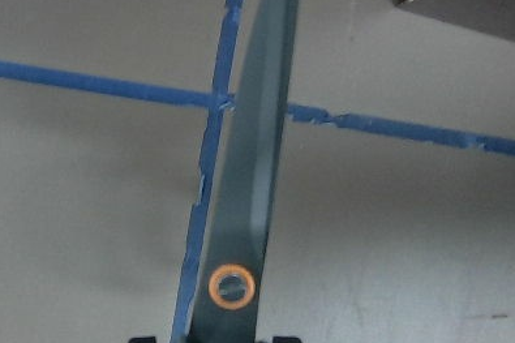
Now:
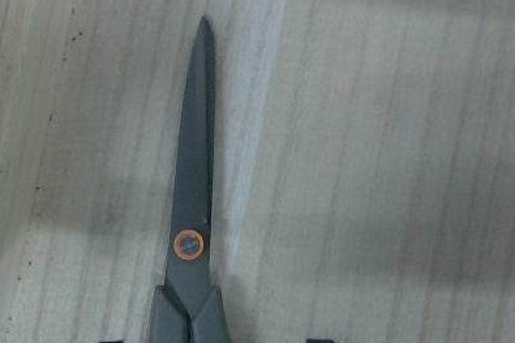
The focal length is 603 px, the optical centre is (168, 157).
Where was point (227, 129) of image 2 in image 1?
out of view
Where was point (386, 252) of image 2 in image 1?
out of view
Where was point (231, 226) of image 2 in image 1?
out of view
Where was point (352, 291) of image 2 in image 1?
out of view
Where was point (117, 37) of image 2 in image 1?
out of view
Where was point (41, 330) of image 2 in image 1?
out of view
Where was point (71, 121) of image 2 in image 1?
out of view
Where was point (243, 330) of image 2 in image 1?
out of view
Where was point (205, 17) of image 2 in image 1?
out of view
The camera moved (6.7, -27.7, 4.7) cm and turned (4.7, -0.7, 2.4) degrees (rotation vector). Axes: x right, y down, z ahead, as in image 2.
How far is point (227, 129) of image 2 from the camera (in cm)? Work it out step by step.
Match in image 1: out of view, so can't triangulate
Estimated depth ≈ 21.8 cm
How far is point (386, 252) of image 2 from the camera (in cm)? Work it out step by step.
Match in image 1: out of view, so can't triangulate
Estimated depth ≈ 21.1 cm
